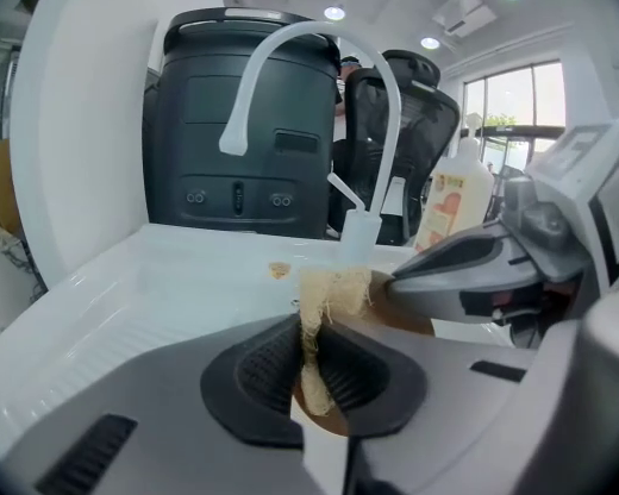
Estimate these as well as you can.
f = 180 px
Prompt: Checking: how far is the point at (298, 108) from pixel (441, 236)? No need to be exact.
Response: It comes to 44 cm.

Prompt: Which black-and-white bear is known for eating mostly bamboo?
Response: The giant panda

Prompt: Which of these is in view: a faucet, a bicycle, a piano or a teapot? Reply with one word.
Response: Faucet

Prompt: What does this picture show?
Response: Robot grippers hold a tan, fibrous piece of material and a brown rounded object over a white sink with a white curved faucet, with black chairs and a bottle behind it.

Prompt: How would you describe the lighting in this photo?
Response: Bright, with daylight and ceiling lights

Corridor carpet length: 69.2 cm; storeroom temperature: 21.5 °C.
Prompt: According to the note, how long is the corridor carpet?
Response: 69.2 cm

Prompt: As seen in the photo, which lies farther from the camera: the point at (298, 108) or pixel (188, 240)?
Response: The point at (298, 108) is more distant.

